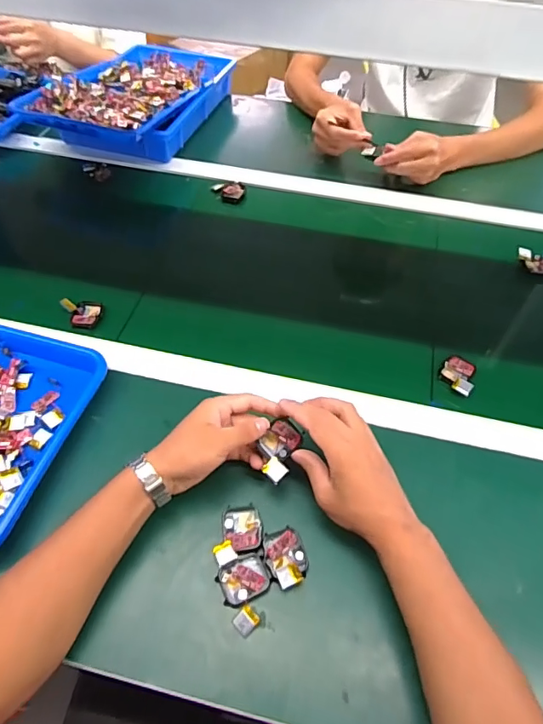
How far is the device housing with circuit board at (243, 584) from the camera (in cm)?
45.5
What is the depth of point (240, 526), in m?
0.481
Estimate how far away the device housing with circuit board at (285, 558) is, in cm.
46.7
